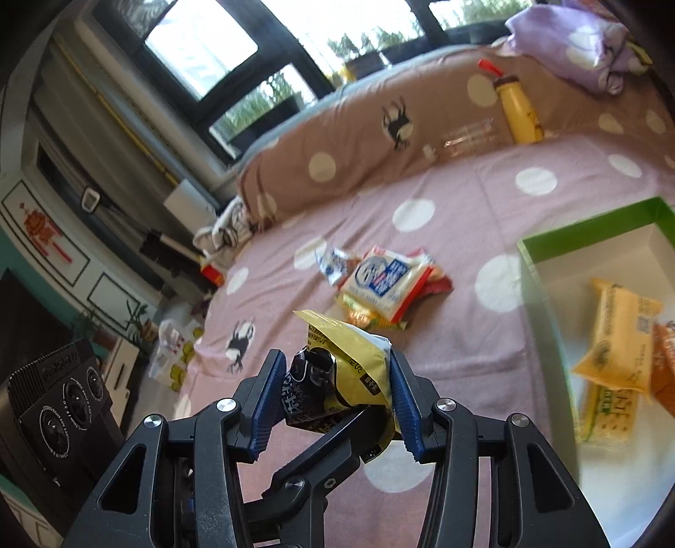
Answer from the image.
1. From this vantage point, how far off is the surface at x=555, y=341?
11.5 cm from the camera.
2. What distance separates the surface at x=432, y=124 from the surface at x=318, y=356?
roughly 52.0 cm
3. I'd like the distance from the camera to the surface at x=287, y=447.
25.0 cm or so.
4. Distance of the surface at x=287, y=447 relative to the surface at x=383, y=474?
Estimated: 11.8 cm.
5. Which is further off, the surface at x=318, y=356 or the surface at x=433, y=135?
The surface at x=433, y=135 is the farther one.
